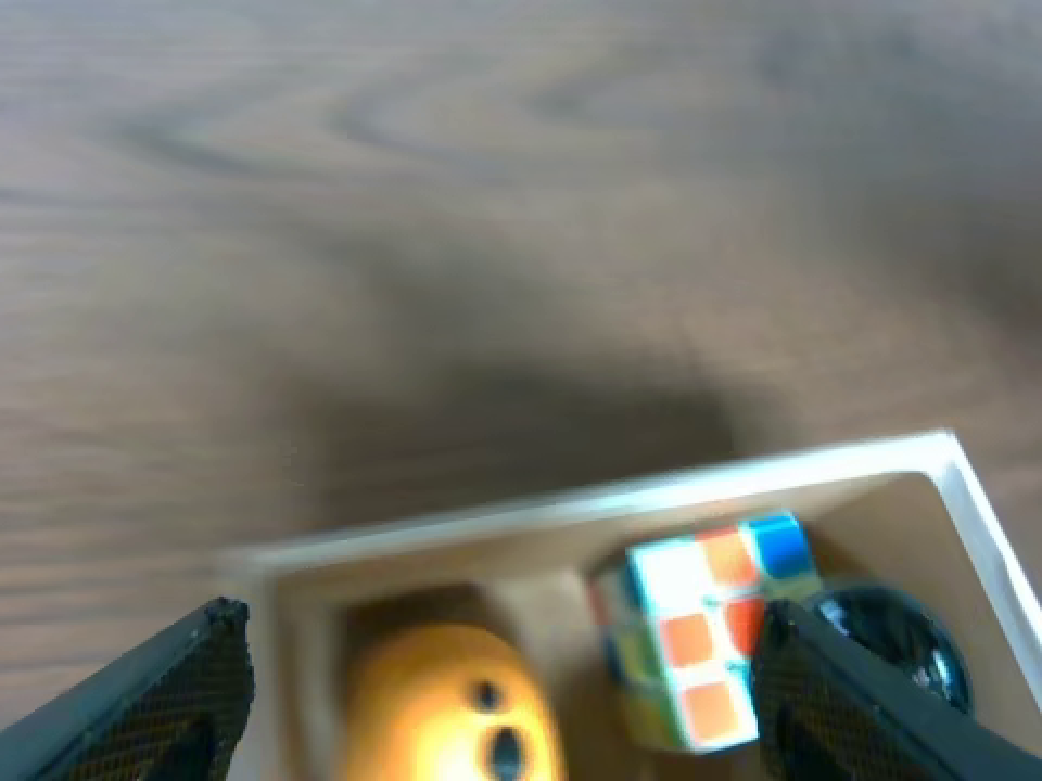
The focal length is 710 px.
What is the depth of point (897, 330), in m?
0.331
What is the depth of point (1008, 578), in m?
0.177
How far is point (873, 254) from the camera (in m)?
0.348
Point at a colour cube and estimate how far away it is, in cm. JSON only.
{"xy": [687, 589], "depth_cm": 20.7}
